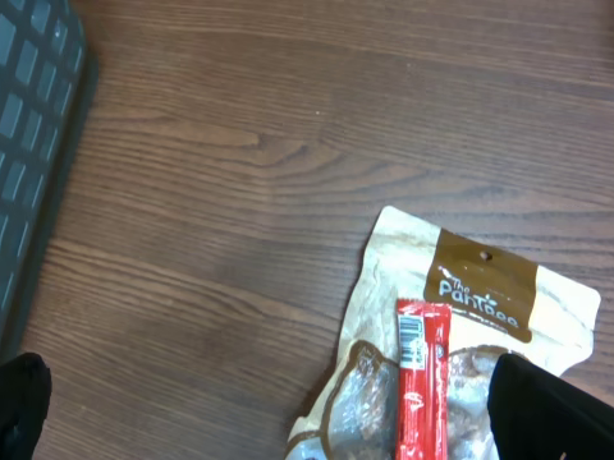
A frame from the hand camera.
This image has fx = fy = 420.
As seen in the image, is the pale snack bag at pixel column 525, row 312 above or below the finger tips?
Above
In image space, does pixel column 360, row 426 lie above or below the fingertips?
Below
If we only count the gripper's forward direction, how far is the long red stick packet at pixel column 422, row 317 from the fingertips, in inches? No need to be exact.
Approximately 6 inches
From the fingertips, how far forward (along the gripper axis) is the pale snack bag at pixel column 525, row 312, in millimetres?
Approximately 147 millimetres
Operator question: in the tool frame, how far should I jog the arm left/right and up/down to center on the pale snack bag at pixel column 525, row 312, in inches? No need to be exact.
Right 7 inches, down 4 inches
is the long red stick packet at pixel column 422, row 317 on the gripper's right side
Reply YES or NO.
YES
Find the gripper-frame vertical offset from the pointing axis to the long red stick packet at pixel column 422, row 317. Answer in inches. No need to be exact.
Down 4 inches
